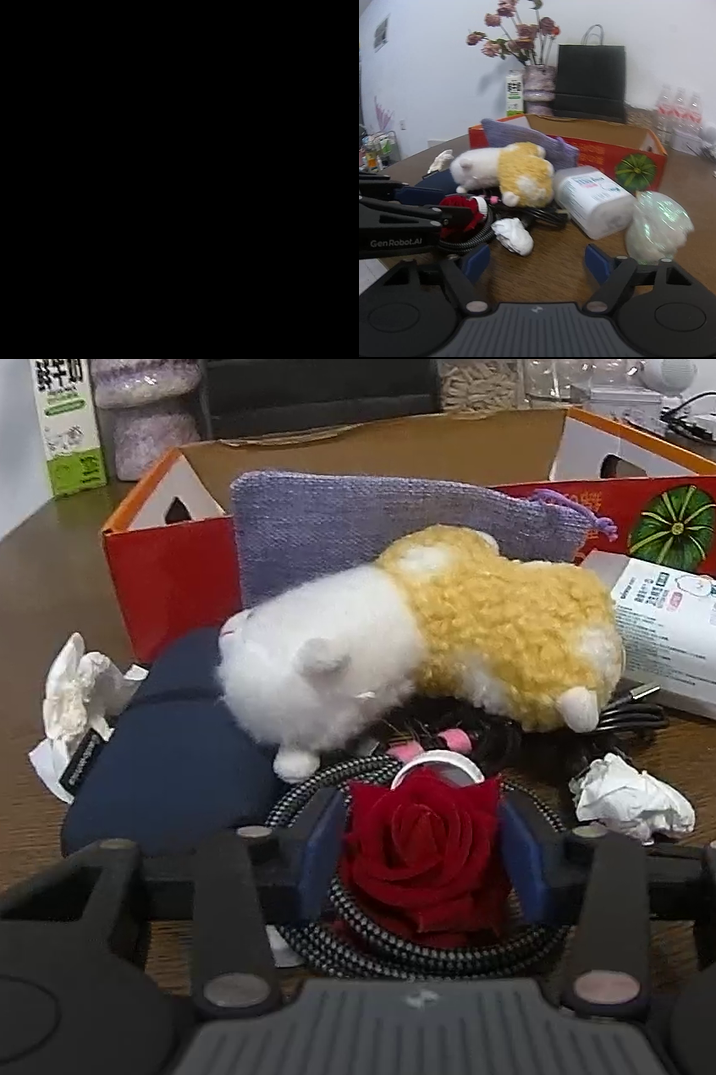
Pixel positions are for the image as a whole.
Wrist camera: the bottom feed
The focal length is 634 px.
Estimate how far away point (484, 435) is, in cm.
49.5
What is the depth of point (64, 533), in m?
0.531
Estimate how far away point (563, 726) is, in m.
0.199
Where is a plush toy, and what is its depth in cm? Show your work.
Location: (422, 626)
Edge pixels: (217, 677), (613, 612)
Apparent size = sqrt((613 - 217)^2 + (677 - 612)^2) = 401 px
Actual size: about 12.8 cm
Distance from the camera = focal length * actual size / apparent size = 634 * 12.8 / 401 = 20.2 cm
